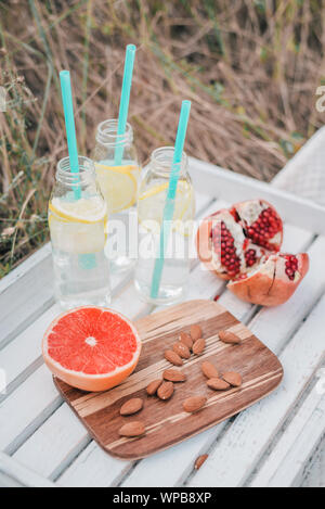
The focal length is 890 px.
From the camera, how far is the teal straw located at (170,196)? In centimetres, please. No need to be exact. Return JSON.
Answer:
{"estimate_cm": 85}
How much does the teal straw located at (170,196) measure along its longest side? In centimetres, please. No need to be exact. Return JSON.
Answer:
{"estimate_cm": 19}
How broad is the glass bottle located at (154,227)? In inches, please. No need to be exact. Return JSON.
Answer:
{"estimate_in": 2}
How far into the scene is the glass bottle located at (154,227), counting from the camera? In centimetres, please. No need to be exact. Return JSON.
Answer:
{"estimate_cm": 89}
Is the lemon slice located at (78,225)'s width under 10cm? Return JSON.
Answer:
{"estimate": true}
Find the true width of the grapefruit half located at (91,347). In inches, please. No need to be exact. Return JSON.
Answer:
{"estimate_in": 3}
